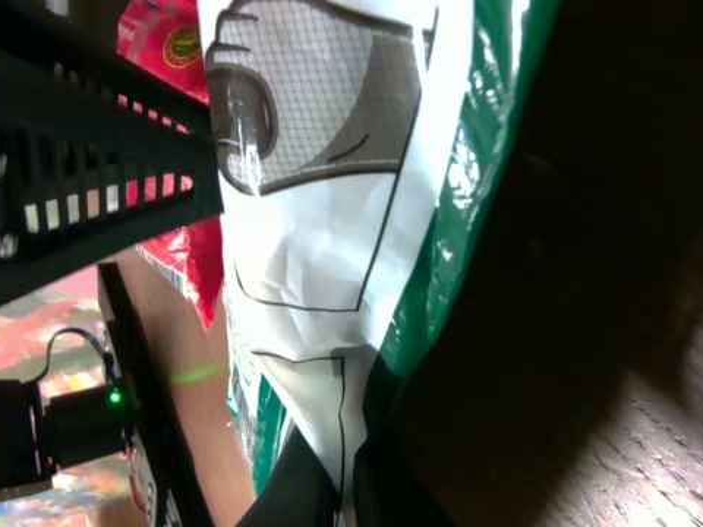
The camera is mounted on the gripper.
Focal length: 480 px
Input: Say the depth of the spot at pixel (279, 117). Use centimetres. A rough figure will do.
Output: 8cm
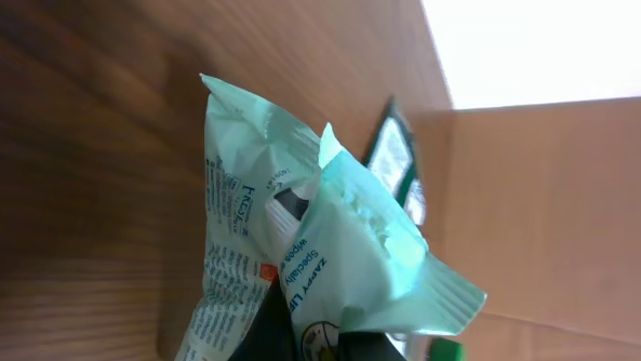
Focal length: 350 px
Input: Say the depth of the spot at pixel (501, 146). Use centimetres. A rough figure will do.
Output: 66cm
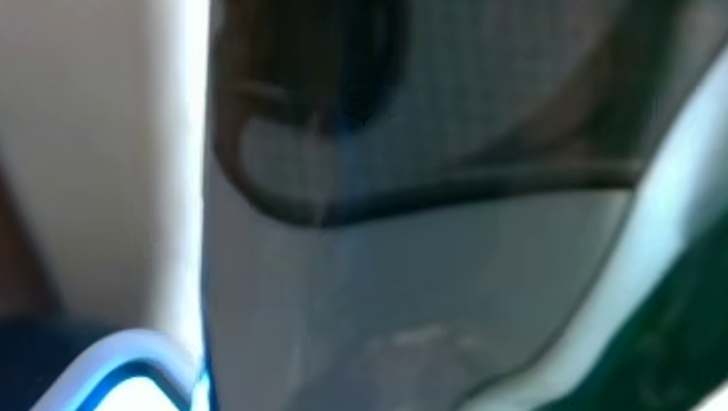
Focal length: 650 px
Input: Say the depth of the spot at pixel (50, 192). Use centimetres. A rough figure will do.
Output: 26cm
